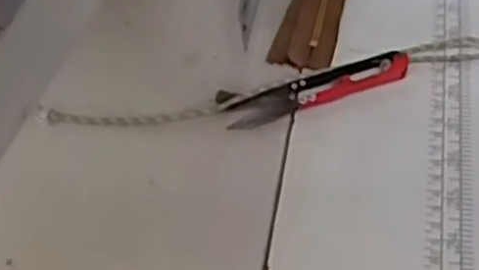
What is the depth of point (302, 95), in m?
0.426
